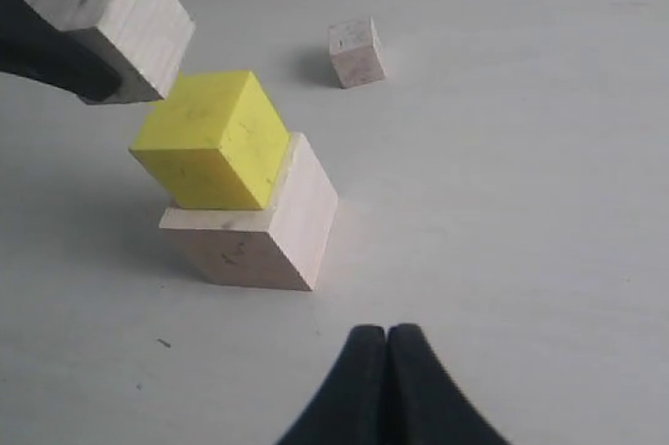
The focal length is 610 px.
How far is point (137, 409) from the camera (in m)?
0.418
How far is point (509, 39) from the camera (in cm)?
52.4
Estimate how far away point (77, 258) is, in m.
0.517
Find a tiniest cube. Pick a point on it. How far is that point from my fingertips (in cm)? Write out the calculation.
Where the fingertips would meet: pixel (386, 372), depth ≈ 12.0 cm
Tiniest cube: pixel (356, 52), depth ≈ 51.8 cm
Ahead = object depth - fingertip depth = 51.8 - 12.0 = 39.8 cm
Right of the fingertips ≈ -2.0 cm
Down from the fingertips ≈ -15.9 cm
Total distance = sqrt(ahead^2 + right^2 + down^2) = sqrt(39.8^2 + (-2.0)^2 + (-15.9)^2) = 42.9 cm
